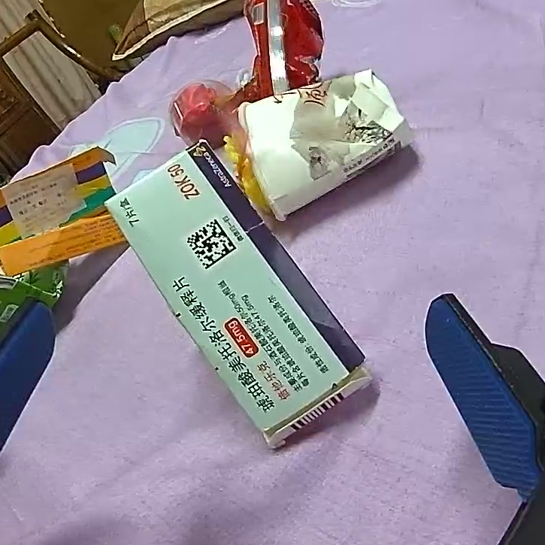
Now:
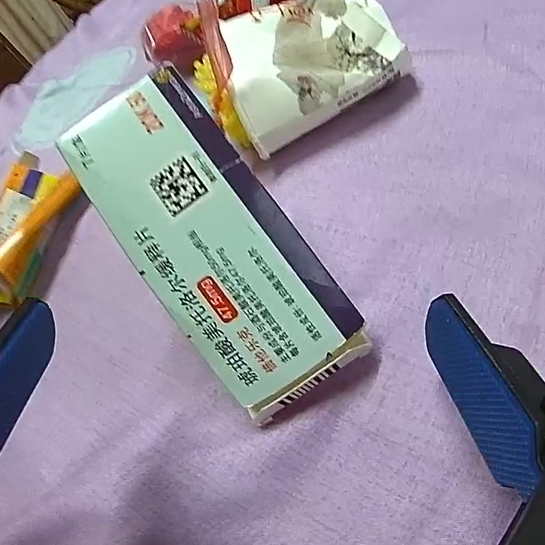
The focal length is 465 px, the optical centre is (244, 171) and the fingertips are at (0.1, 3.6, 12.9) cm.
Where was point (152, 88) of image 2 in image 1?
[190, 161]
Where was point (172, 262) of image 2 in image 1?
[204, 306]
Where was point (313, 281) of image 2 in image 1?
[322, 324]
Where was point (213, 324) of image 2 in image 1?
[237, 358]
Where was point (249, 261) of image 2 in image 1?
[268, 307]
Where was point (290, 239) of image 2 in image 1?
[303, 289]
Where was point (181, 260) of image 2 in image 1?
[212, 305]
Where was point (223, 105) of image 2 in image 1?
[245, 172]
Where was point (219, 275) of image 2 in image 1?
[243, 317]
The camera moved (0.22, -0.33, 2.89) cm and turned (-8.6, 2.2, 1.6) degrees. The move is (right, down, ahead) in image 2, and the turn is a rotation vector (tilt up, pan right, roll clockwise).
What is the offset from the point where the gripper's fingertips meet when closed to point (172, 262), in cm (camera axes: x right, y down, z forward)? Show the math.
Match in image 1: (204, 306)
Lens distortion: small
With the camera's turn undone = (204, 306) rotated by (8.6, -2.2, -1.6) degrees = (190, 235)
Shift in y = 235 - 262 = -27 px
Pixels from centre = 235 - 171 = 64 px
Depth = (focal length * move down - pixels from centre * move ahead) / shift = (465 * (-0.33) - 64 * 2.89) / (-27) = (-153.45 - 184.96) / (-27) = -338.41 / (-27) = 12.5 cm
Right of the camera = (x - centre x) * depth / focal length = (172 - 244) * 12.5 / 465 = -1.9 cm
Down from the camera = (y - centre y) * depth / focal length = (262 - 171) * 12.5 / 465 = 2.4 cm
From the fingertips = (right, down, depth) - fingertips = (-1.9, 2.4, 12.5) - (0.1, 3.6, 12.9) = (-2.0, -1.2, -0.4) cm
Would the fingertips close on that exact spot? maybe
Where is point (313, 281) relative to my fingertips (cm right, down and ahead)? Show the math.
Match in image 1: (322, 324)
Lens distortion: too large to triangulate
Estimated depth ≈ 12.9 cm
Right of the camera = (x - centre x) * depth / focal length = (313 - 244) * 12.9 / 465 = 1.9 cm
Down from the camera = (y - centre y) * depth / focal length = (281 - 171) * 12.9 / 465 = 3.1 cm
From the fingertips = (right, down, depth) - fingertips = (1.9, 3.1, 12.9) - (0.1, 3.6, 12.9) = (1.8, -0.5, 0.0) cm
Would the fingertips close on that exact spot? yes
